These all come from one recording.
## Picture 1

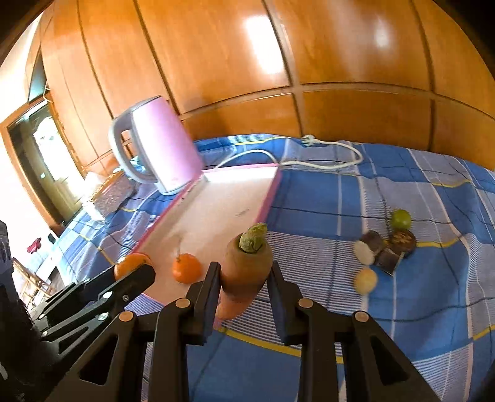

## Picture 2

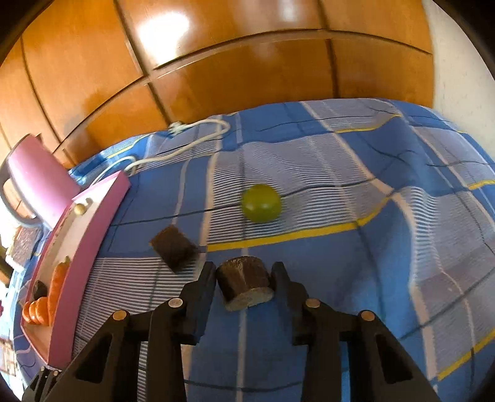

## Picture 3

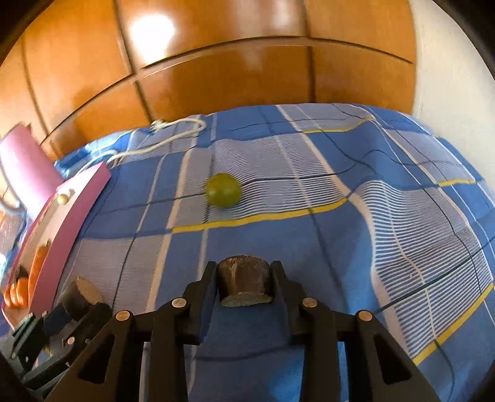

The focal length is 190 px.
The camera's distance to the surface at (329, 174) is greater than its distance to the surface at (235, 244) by 0.041 metres.
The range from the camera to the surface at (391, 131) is 0.242 metres.
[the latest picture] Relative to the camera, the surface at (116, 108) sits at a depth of 0.332 metres.
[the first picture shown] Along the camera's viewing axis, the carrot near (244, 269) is 0.102 metres out.
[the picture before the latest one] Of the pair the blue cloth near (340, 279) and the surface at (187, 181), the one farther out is the surface at (187, 181).
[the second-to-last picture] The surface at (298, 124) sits 0.259 metres from the camera.
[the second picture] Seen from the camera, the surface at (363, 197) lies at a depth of 0.147 metres.
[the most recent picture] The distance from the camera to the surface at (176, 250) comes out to 0.150 metres.
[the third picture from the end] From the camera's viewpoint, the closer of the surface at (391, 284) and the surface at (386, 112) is the surface at (391, 284).
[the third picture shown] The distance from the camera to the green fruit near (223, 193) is 0.162 metres.
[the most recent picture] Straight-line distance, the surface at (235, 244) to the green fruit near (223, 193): 0.045 metres.
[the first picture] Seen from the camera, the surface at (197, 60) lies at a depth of 0.390 metres.
